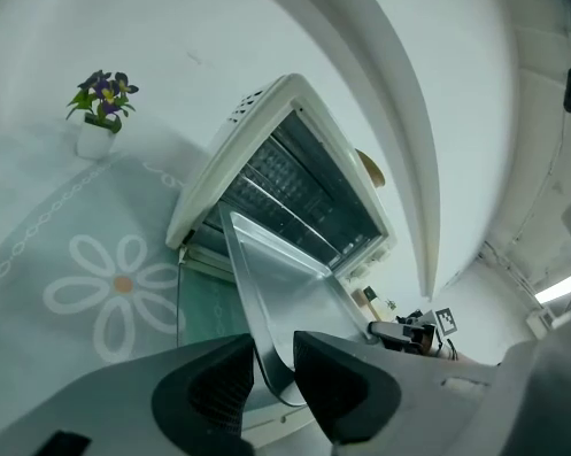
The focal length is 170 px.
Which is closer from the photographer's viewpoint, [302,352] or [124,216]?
[302,352]

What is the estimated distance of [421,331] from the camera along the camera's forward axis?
21.9cm

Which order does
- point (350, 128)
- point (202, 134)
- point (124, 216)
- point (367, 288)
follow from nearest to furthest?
point (124, 216) → point (202, 134) → point (350, 128) → point (367, 288)

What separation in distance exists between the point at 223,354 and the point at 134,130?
0.586 m

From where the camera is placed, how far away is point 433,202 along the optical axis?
0.865 metres

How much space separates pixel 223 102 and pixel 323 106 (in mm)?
397

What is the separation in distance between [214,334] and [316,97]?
0.935 ft

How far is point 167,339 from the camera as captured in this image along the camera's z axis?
130 mm

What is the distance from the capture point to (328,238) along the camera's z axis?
17.58 inches

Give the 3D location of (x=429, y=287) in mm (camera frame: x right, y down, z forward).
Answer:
(2428, 943, 2370)

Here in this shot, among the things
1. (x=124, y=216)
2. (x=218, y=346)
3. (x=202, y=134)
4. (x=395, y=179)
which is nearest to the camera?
(x=218, y=346)

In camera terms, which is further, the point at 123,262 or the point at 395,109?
the point at 395,109

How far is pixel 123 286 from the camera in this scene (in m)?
0.134

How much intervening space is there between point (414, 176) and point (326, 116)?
3.104ft

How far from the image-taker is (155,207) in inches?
10.46

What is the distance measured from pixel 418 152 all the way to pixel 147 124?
103.3 cm

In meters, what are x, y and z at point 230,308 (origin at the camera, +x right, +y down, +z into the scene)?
(-0.078, 0.114, 0.224)

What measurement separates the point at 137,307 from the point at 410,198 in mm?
1223

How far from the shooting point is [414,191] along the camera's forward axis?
89.7 centimetres

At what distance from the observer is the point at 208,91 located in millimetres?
387

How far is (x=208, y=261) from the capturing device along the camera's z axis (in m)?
0.224

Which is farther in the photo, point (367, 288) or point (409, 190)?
point (367, 288)

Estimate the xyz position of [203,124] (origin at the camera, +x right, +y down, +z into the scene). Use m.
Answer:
(-0.225, -0.298, 0.431)
